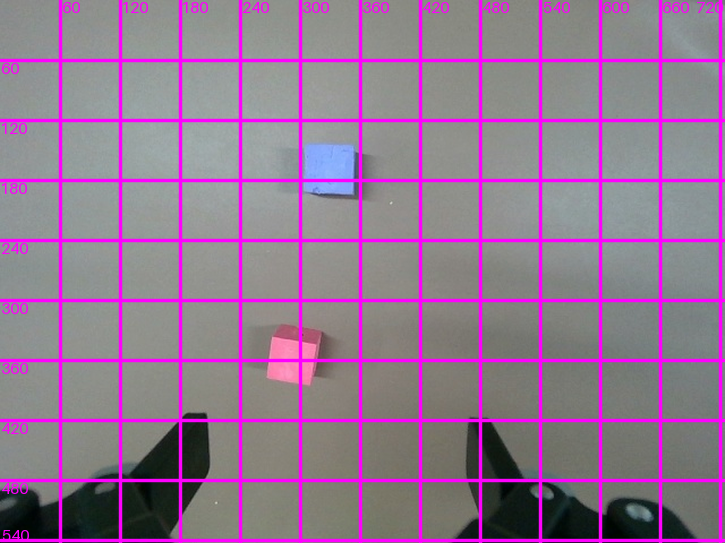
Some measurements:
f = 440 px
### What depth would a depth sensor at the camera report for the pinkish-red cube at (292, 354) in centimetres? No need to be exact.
58 centimetres

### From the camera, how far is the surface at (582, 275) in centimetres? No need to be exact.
61 centimetres

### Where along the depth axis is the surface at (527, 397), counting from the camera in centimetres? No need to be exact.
64 centimetres

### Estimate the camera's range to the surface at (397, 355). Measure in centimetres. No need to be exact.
64 centimetres

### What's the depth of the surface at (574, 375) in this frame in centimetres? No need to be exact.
64 centimetres

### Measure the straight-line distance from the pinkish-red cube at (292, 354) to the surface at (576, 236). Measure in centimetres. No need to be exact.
42 centimetres

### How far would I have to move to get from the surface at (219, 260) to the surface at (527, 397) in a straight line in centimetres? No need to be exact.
49 centimetres

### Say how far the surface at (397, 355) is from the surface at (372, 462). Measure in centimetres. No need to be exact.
17 centimetres

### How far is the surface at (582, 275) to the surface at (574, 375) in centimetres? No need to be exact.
15 centimetres

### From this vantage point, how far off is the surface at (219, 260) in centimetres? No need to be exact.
62 centimetres

